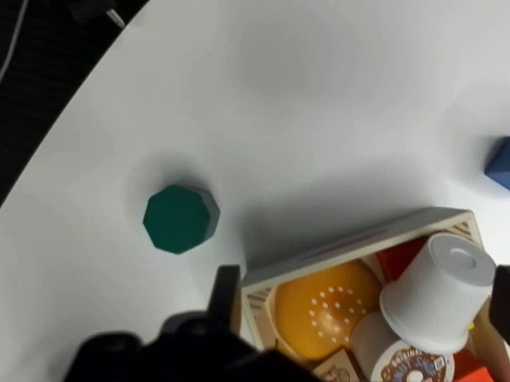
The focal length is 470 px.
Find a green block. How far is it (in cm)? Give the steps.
Pixel: (181, 217)
Opposite edges: (166, 187), (196, 246)
Apparent span = sqrt((196 - 166)^2 + (246 - 187)^2) = 66 px
True span ≈ 3.7 cm
Distance from the camera = focal length * true span / apparent span = 470 * 3.7 / 66 = 26.3 cm
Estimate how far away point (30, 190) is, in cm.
30.1
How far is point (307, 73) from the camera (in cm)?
29.6
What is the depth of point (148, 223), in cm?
25.8
